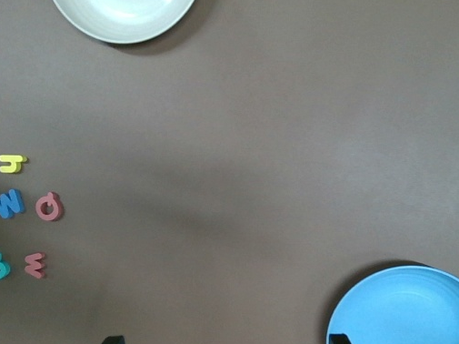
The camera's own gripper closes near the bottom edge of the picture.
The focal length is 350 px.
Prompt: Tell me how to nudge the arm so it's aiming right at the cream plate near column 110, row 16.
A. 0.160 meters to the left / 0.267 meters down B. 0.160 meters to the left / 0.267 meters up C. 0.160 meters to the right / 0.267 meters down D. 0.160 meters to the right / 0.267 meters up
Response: B.

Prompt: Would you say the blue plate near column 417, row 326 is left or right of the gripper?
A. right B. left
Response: A.

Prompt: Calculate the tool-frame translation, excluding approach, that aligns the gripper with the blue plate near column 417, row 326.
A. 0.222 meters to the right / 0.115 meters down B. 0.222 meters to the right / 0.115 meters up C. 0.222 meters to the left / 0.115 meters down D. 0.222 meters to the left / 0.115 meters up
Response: A.

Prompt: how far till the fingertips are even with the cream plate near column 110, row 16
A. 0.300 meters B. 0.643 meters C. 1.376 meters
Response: A.

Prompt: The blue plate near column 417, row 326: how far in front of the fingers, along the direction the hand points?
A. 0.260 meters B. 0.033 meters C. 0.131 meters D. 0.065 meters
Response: A.

